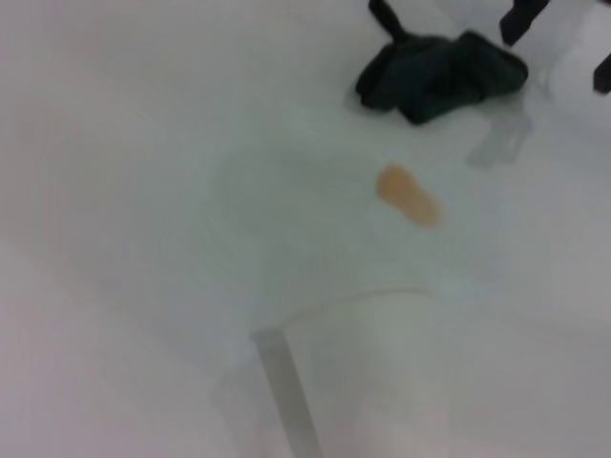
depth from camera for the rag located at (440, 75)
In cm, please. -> Maybe 40.3 centimeters.
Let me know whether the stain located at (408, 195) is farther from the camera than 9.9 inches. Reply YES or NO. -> YES.
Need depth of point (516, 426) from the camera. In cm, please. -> 30.4 centimeters, roughly.
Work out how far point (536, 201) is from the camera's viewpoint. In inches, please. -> It's roughly 15.4 inches from the lens.
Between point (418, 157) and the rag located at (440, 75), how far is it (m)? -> 0.062 meters
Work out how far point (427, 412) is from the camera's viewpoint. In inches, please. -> Approximately 11.7 inches.
